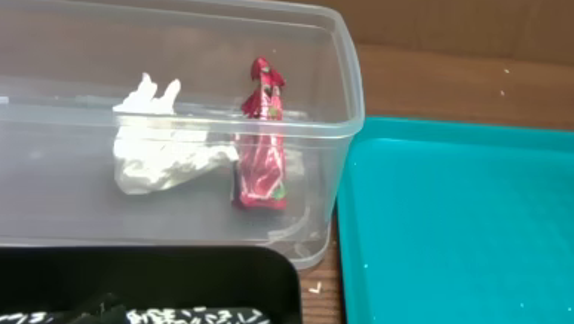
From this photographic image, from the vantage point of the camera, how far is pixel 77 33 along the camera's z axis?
40.4cm

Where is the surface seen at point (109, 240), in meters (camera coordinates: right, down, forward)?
(-0.102, 0.045, 0.301)

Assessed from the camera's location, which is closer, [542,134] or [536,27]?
[542,134]

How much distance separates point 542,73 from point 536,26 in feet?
0.206

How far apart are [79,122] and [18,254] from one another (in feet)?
0.237

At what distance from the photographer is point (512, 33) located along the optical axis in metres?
0.590

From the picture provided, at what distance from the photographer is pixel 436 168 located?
39.9 cm

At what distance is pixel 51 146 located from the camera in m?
0.258

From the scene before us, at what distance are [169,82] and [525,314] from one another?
1.077ft

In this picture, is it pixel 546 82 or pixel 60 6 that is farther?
pixel 546 82

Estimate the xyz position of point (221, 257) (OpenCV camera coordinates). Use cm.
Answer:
(-3.3, 5.1, 26.4)

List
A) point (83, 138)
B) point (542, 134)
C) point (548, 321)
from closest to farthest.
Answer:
1. point (83, 138)
2. point (548, 321)
3. point (542, 134)

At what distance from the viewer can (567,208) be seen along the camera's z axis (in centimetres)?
36.5

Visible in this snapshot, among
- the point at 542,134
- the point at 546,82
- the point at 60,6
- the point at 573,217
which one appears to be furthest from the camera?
the point at 546,82

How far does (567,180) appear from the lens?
396 mm

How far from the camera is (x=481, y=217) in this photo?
1.158 ft

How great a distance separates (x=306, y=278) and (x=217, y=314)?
0.058 metres

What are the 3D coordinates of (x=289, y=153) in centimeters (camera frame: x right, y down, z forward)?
(0.2, -0.4, 26.1)

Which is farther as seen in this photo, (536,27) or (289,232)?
(536,27)

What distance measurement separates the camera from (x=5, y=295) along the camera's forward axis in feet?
0.883

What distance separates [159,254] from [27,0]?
246 mm

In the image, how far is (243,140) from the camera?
25.1cm

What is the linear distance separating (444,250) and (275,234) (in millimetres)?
120
